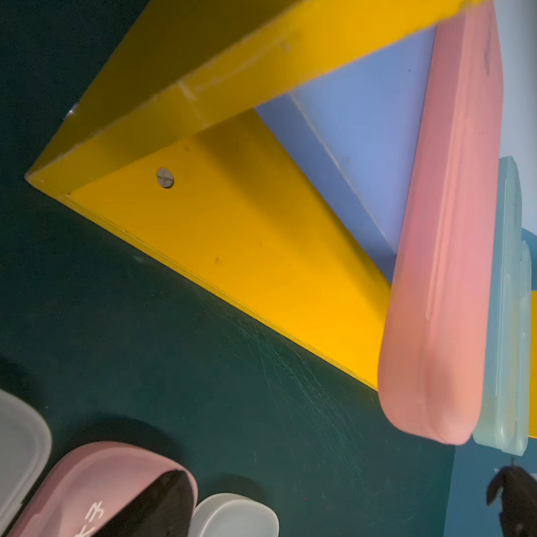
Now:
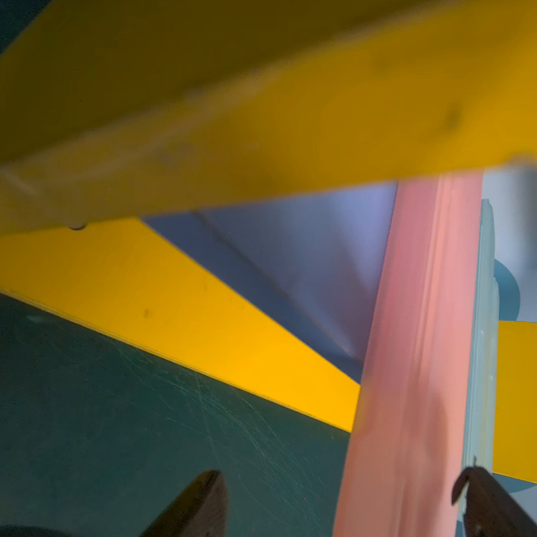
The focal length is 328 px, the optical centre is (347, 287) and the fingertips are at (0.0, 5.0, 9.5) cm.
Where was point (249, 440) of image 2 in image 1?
[298, 386]
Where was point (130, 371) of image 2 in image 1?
[205, 310]
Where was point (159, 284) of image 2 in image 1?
[225, 231]
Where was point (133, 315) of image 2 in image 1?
[207, 261]
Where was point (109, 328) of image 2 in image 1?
[192, 269]
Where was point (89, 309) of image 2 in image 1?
[177, 252]
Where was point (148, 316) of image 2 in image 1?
[218, 263]
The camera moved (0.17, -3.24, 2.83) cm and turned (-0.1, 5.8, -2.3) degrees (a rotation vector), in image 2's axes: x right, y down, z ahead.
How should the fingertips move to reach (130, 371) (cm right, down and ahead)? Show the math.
Match in image 1: (205, 310)
Lens distortion: small
Without the rotation = (205, 310) rotated by (0.1, -5.8, 2.3) degrees = (163, 304)
Disparity in y = 304 - 371 = -67 px
Pixels from centre = 304 - 287 = 17 px
Depth = (focal length * move down - pixels from centre * move ahead) / disparity = (328 * (-3.24) - 17 * 2.83) / (-67) = (-1062.72 - 48.11) / (-67) = -1110.83 / (-67) = 16.6 cm
Right of the camera: about -10.9 cm
Down from the camera: about 3.9 cm
Offset = (right, down, depth) - fingertips = (-10.9, 3.9, 16.6) - (0.0, 5.0, 9.5) = (-10.9, -1.1, 7.1) cm
Between the fingers? no
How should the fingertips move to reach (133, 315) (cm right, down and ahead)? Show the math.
Match in image 1: (207, 261)
Lens distortion: small
Without the rotation = (207, 261) rotated by (0.1, -5.8, 2.3) degrees = (167, 253)
Disparity in y = 253 - 315 = -62 px
Pixels from centre = 253 - 287 = -34 px
Depth = (focal length * move down - pixels from centre * move ahead) / disparity = (328 * (-3.24) - (-34) * 2.83) / (-62) = (-1062.72 - (-96.22)) / (-62) = -966.5 / (-62) = 15.6 cm
Right of the camera = (x - centre x) * depth / focal length = (133 - 347) * 15.6 / 328 = -10.2 cm
Down from the camera = (y - centre y) * depth / focal length = (315 - 287) * 15.6 / 328 = 1.3 cm
Offset = (right, down, depth) - fingertips = (-10.2, 1.3, 15.6) - (0.0, 5.0, 9.5) = (-10.2, -3.7, 6.1) cm
Between the fingers? no
